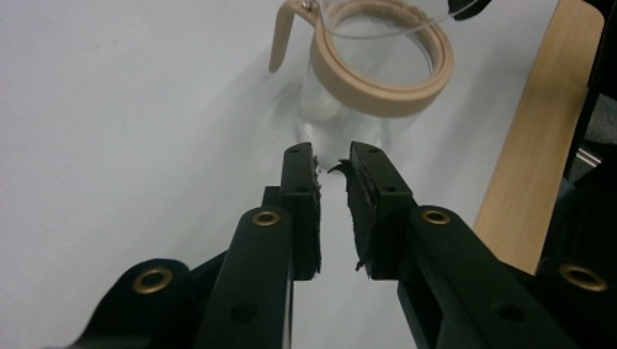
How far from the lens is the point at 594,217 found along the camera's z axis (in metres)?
0.299

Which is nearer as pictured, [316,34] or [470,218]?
[316,34]

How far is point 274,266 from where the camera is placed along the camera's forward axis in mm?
61

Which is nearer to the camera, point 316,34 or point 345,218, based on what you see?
point 316,34

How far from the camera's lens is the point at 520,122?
0.298 meters

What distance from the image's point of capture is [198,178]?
0.719 ft

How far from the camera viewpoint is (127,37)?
0.853ft

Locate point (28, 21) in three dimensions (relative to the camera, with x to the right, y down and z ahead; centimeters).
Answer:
(-22.3, -12.3, 25.1)

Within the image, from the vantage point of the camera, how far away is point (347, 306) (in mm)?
200

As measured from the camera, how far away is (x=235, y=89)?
10.09 inches

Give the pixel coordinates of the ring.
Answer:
(386, 99)

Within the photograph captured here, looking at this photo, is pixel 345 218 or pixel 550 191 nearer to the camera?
pixel 345 218

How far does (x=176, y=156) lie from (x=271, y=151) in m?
0.067

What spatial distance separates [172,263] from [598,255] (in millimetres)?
355

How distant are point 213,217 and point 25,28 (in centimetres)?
21.8

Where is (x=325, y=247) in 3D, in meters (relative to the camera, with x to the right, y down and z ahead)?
(0.011, 0.049, 0.213)

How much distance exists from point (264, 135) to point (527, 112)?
256mm

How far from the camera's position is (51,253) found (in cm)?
18.4
